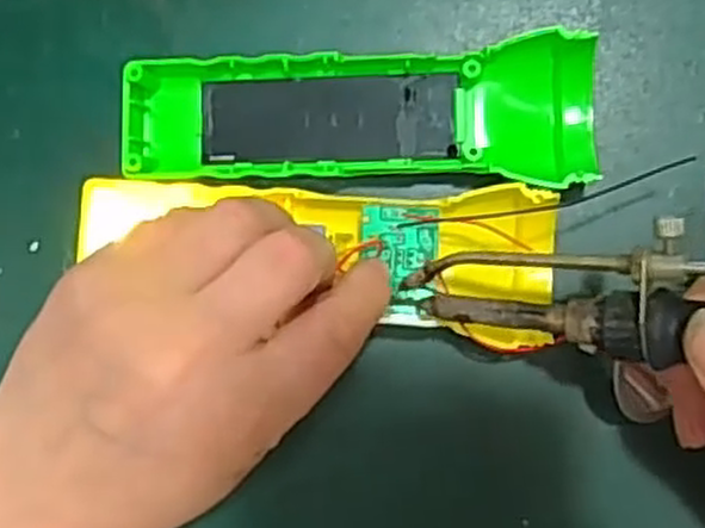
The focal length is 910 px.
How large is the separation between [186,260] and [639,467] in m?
0.178

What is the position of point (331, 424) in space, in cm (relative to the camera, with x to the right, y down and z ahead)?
(-0.8, 5.6, 32.7)

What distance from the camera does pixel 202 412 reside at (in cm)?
22.9

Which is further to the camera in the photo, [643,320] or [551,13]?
[551,13]

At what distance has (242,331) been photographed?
0.770ft

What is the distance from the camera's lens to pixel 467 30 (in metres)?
0.326

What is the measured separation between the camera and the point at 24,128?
340 millimetres

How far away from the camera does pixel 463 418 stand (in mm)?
327

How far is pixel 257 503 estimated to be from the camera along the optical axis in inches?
12.86

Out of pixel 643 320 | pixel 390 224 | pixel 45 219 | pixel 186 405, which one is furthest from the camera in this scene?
pixel 45 219

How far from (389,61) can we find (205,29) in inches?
2.83

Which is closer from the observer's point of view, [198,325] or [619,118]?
[198,325]

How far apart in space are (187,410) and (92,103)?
155mm

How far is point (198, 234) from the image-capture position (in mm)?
244

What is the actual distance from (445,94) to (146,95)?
0.360 ft

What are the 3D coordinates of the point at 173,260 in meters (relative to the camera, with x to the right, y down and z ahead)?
(-0.047, -0.001, 0.239)

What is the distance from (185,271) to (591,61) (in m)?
0.161

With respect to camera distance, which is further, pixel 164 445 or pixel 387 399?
pixel 387 399

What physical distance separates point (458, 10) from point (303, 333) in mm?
144

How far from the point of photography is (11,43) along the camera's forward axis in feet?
1.114

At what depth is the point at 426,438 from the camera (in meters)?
0.327

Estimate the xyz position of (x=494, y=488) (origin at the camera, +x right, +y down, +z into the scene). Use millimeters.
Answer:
(49, 77, 326)

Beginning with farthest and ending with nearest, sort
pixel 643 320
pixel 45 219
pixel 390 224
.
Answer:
pixel 45 219, pixel 390 224, pixel 643 320
